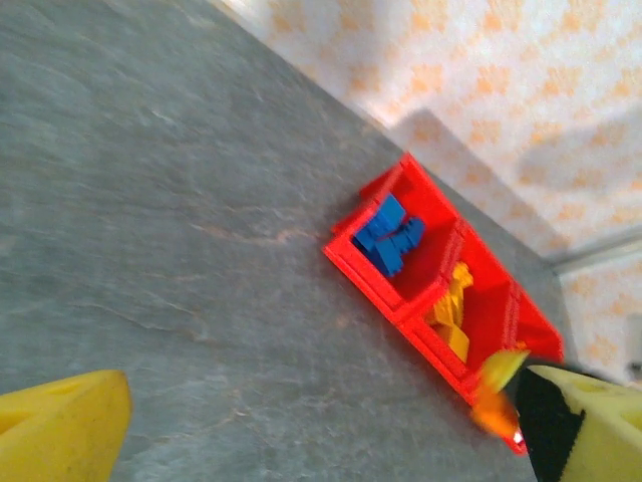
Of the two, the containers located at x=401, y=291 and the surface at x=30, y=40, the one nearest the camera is the surface at x=30, y=40.
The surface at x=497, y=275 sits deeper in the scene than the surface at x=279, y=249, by 126 millimetres.
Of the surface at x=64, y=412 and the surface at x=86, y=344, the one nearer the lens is the surface at x=64, y=412.
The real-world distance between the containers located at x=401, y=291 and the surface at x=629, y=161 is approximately 507 millimetres.
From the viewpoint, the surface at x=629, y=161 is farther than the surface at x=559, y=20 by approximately 158 millimetres.
